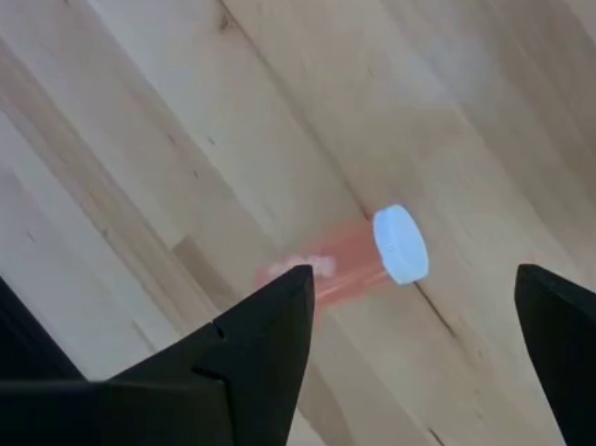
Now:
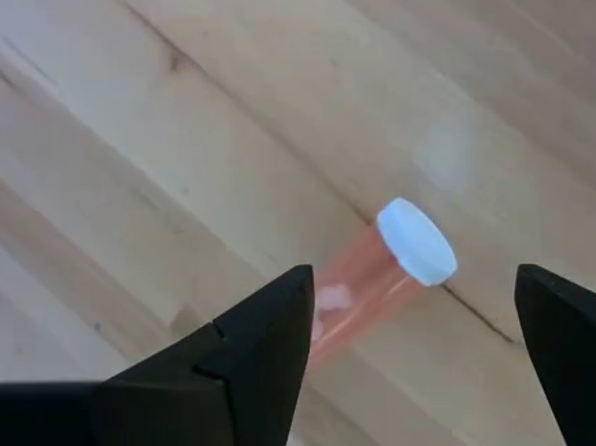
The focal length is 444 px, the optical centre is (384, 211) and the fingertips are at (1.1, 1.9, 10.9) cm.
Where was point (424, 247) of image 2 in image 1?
[404, 249]
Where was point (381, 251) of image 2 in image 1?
[370, 245]
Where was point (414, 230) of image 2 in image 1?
[400, 233]
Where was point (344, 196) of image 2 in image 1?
[346, 181]
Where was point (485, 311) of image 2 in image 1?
[441, 307]
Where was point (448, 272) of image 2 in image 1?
[420, 276]
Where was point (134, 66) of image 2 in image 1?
[186, 15]
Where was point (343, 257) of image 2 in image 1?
[335, 236]
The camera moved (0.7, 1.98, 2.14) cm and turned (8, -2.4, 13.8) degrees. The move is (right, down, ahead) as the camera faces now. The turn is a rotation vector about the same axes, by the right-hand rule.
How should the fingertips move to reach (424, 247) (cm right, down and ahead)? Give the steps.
Match in image 1: (404, 249)
Lens distortion: small
Without the rotation = (404, 249) rotated by (-8, 2.4, -13.8) degrees = (439, 304)
Parallax in y = 304 - 247 = 57 px
Pixels from centre = 304 - 211 = 93 px
Depth = (focal length * move down - pixels from centre * move ahead) / parallax = (444 * 1.98 - 93 * 2.14) / 57 = (879.12 - 199.02) / 57 = 680.1 / 57 = 11.9 cm
Right of the camera = (x - centre x) * depth / focal length = (424 - 384) * 11.9 / 444 = 1.1 cm
Down from the camera = (y - centre y) * depth / focal length = (247 - 211) * 11.9 / 444 = 1.0 cm
Offset = (right, down, depth) - fingertips = (1.1, 1.0, 11.9) - (1.1, 1.9, 10.9) = (0.0, -0.9, 1.0) cm
Would the fingertips close on that exact spot? maybe
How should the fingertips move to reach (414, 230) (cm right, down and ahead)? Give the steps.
Match in image 1: (400, 233)
Lens distortion: small
Without the rotation = (400, 233) rotated by (-8, 2.4, -13.8) degrees = (431, 289)
Parallax in y = 289 - 230 = 59 px
Pixels from centre = 289 - 211 = 78 px
Depth = (focal length * move down - pixels from centre * move ahead) / parallax = (444 * 1.98 - 78 * 2.14) / 59 = (879.12 - 166.92) / 59 = 712.2 / 59 = 12.1 cm
Right of the camera = (x - centre x) * depth / focal length = (414 - 384) * 12.1 / 444 = 0.8 cm
Down from the camera = (y - centre y) * depth / focal length = (230 - 211) * 12.1 / 444 = 0.5 cm
Offset = (right, down, depth) - fingertips = (0.8, 0.5, 12.1) - (1.1, 1.9, 10.9) = (-0.3, -1.4, 1.2) cm
Would the fingertips close on that exact spot? no
